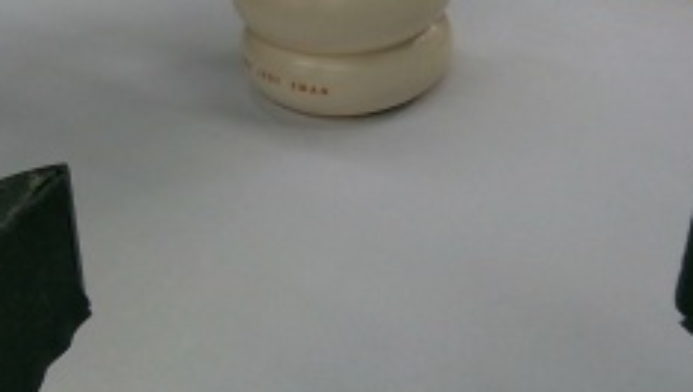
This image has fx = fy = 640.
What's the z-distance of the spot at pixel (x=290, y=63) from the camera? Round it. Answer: Around 28cm
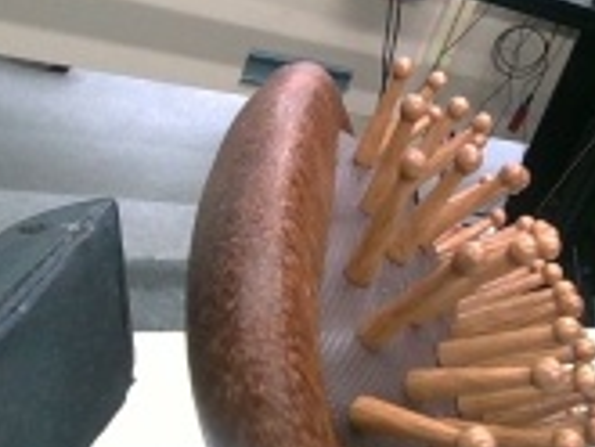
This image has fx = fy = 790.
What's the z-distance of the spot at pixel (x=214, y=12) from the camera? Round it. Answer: Around 133cm
